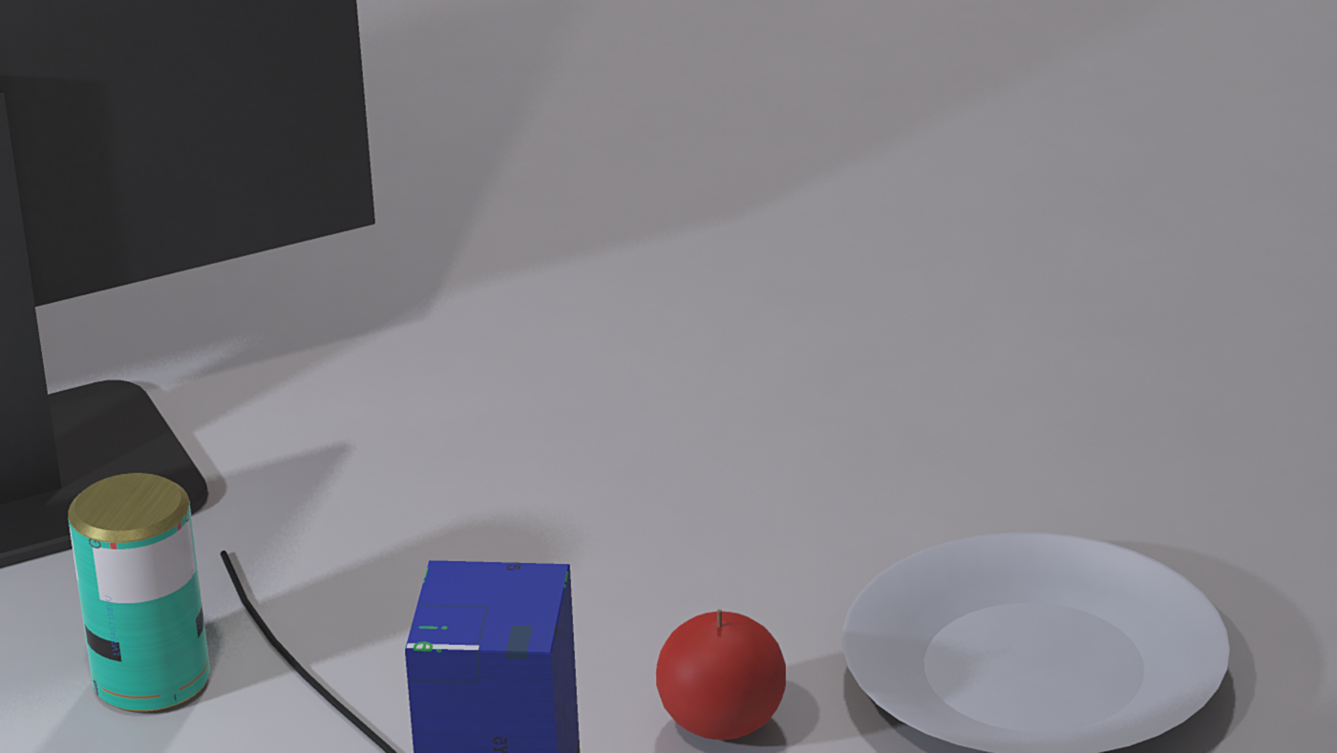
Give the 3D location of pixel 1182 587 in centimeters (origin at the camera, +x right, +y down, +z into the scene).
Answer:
(29.4, 12.0, 189.8)

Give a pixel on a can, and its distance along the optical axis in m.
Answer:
(139, 591), 1.813 m

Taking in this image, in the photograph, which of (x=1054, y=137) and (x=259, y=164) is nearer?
(x=259, y=164)

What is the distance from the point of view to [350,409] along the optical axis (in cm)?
213.3

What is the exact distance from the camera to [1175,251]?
7.478ft

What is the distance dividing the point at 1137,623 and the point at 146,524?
1.840ft

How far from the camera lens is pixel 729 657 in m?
1.785

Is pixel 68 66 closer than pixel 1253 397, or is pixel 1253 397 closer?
pixel 68 66

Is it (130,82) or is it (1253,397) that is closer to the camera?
(130,82)

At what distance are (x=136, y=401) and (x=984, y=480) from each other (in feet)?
1.786

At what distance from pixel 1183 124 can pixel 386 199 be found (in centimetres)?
58.7

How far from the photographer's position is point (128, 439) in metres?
2.090

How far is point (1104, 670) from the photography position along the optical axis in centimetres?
186.0

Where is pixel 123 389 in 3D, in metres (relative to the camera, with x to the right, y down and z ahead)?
(-0.351, 0.008, 2.143)

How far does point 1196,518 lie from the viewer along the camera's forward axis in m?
1.996

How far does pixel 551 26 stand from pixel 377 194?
11.85 inches

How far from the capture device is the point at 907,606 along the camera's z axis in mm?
1904

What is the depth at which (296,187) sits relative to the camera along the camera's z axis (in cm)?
204.9
